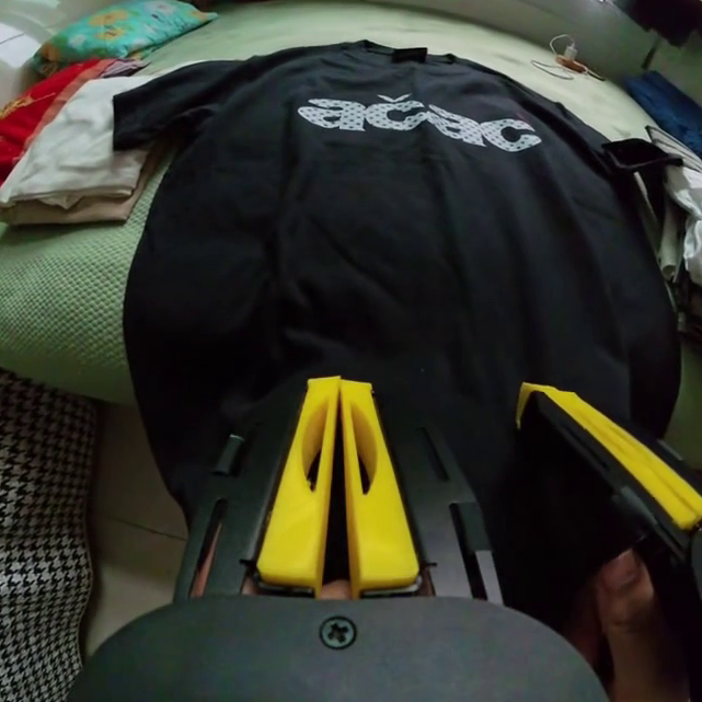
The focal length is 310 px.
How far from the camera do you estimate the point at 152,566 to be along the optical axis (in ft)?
1.779

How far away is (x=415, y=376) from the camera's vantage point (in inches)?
8.69

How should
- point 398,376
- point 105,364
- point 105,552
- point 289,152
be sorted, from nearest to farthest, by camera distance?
point 398,376
point 105,364
point 289,152
point 105,552

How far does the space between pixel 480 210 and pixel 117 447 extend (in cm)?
90.2

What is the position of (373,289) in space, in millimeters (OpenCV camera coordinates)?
(18, -49, 246)

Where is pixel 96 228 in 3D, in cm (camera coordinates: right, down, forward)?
(-29.9, -16.1, 28.3)

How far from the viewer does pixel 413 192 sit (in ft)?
0.930

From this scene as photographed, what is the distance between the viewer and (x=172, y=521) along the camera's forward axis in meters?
0.590

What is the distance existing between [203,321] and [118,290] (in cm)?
11.3

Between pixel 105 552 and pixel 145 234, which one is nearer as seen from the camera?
pixel 145 234

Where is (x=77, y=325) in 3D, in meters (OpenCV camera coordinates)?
(-0.284, -0.039, 0.247)

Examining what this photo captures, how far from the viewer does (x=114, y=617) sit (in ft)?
1.532

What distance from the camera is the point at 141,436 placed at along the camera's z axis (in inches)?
25.71

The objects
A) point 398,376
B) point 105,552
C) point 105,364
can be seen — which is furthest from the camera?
point 105,552

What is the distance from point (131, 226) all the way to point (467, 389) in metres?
0.376

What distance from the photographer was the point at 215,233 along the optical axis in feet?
0.870

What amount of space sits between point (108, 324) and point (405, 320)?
279mm

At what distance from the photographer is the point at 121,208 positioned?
0.930ft

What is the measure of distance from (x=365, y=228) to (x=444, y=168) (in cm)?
13.0

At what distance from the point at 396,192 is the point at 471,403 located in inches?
8.25

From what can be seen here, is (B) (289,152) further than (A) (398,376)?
Yes

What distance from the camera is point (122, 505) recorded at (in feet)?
1.935

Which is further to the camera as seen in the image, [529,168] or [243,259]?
[529,168]
